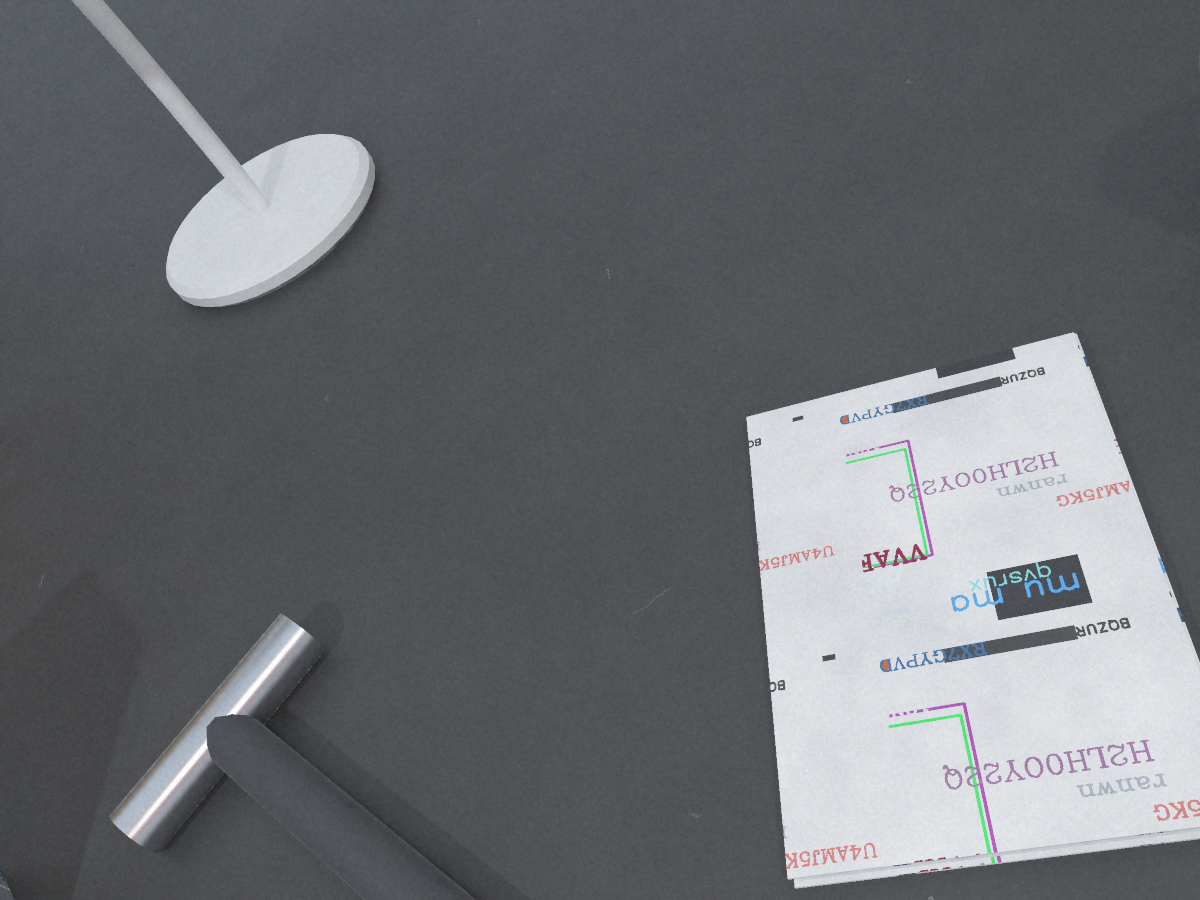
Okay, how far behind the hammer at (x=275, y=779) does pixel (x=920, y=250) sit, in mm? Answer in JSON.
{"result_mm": 78}
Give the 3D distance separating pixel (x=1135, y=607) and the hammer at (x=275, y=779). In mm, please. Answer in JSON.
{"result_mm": 332}
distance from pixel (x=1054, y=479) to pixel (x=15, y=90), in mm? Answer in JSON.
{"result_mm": 1250}
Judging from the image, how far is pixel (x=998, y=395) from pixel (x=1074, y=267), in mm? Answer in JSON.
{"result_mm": 84}
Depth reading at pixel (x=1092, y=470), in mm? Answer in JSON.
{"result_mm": 413}
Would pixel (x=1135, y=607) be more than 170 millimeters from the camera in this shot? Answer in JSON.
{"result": true}
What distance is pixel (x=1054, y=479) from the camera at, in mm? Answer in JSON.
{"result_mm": 417}
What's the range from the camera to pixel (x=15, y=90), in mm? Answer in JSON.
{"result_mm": 1258}
